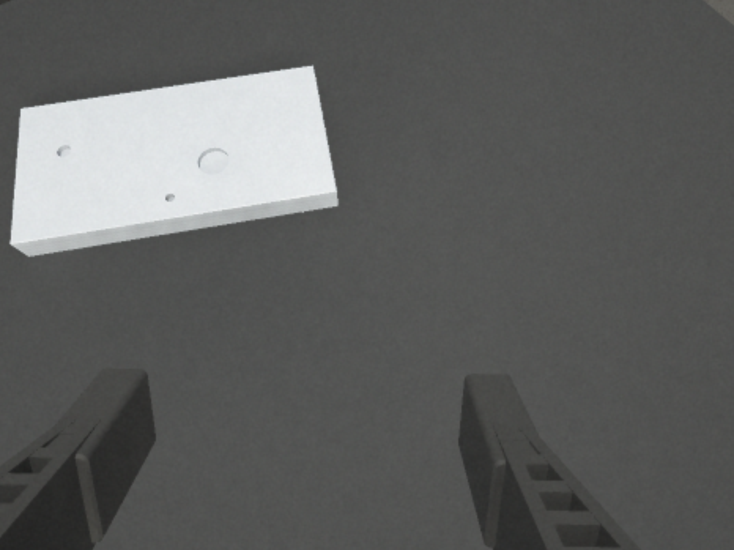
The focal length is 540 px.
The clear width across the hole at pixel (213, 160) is 0.016 meters.
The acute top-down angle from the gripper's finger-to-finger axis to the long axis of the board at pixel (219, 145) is 11°.
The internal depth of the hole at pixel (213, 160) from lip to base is 0.003 meters.
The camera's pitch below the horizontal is 69°.
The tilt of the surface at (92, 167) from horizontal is 0°.
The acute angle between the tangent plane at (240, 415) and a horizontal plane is 0°.
